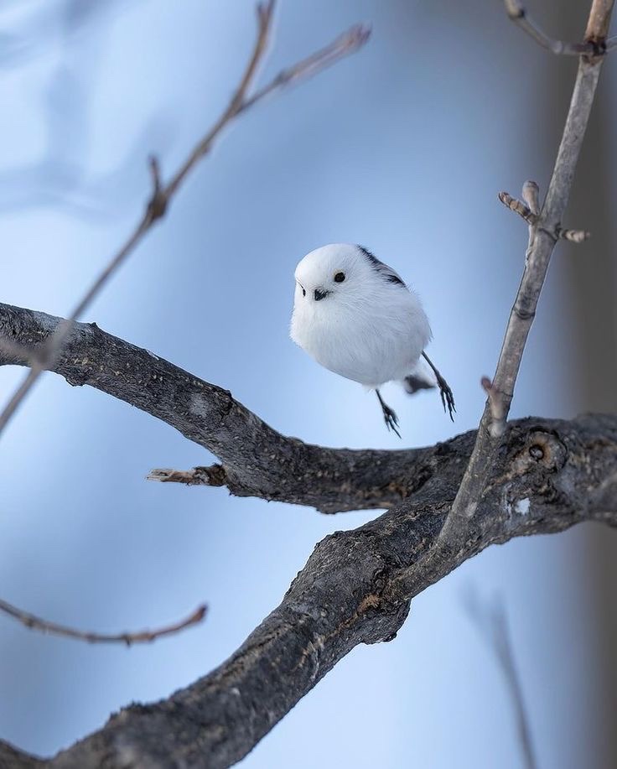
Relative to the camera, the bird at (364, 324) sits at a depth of 17 in.
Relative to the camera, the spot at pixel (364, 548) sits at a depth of 13 in.
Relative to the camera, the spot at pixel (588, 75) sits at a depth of 11 in.
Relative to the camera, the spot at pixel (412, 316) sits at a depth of 17 in.
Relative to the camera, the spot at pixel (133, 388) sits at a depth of 14 in.
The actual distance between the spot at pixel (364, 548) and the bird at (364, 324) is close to 5 in.
